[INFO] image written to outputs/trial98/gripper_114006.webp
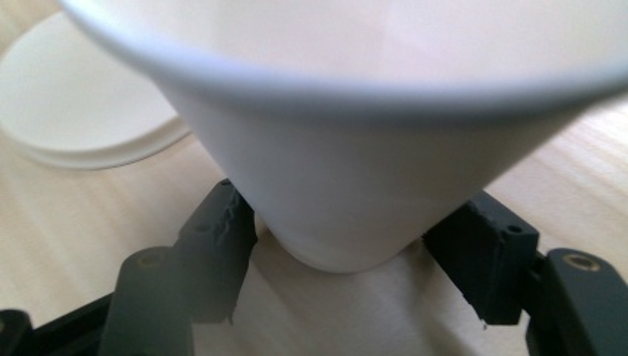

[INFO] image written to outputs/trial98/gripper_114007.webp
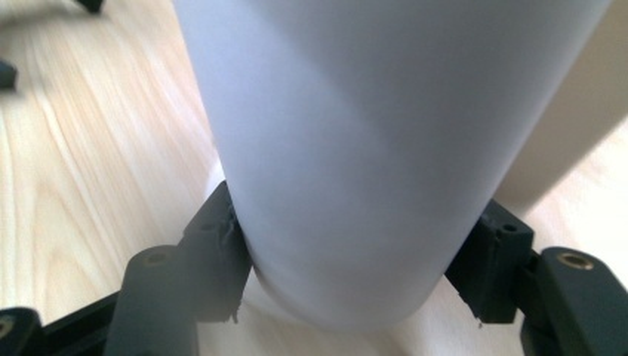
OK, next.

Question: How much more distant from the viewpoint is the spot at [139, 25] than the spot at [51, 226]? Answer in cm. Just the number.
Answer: 10.8

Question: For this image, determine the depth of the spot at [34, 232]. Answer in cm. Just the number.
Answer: 14.2

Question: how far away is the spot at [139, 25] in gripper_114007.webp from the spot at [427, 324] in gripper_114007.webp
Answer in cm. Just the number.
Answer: 28.4

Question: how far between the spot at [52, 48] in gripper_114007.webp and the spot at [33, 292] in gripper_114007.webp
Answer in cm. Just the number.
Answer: 18.9

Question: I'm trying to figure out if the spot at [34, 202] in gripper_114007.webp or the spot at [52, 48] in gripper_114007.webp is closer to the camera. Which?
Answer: spot at [34, 202] in gripper_114007.webp

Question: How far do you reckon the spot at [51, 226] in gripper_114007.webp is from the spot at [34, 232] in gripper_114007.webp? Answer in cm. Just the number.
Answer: 0.6

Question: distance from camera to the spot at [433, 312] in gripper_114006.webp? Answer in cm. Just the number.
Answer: 10.3

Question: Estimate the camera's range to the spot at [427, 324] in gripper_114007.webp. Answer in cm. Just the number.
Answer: 12.0

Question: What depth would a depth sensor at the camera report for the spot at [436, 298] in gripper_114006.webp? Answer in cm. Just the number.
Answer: 10.5

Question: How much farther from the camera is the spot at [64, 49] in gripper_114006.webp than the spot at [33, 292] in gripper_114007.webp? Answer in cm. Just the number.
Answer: 2.1

